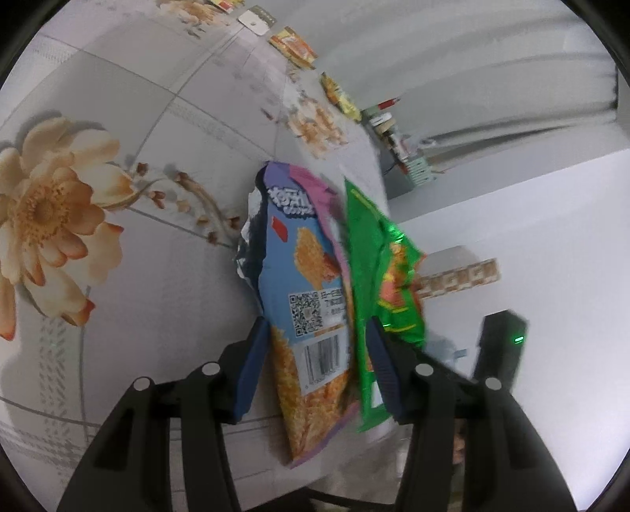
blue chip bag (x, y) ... <307, 315>
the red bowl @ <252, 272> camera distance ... No red bowl visible
